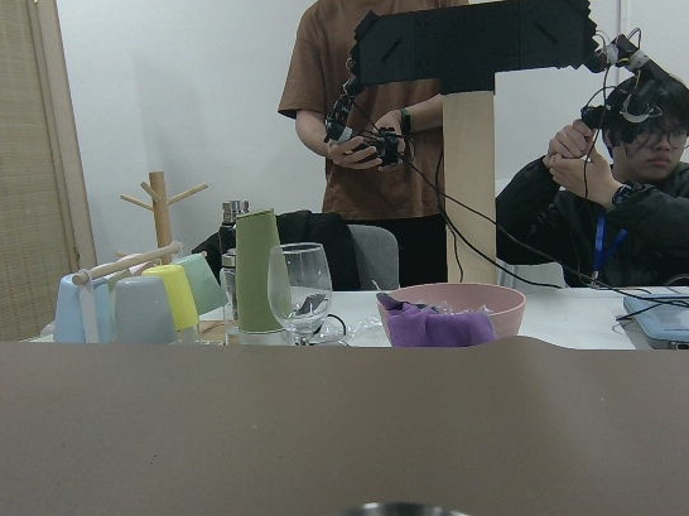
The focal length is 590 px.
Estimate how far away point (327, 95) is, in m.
1.707
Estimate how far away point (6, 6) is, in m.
1.655
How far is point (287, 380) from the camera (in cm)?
51.6
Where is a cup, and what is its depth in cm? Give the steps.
Location: (145, 321)
Opposite edges: (115, 309), (170, 309)
Size in the image = 170 - 115 = 55 px
True size ≈ 6.5 cm
Distance from the camera = focal length * true size / size in the image = 590 * 6.5 / 55 = 69.7 cm
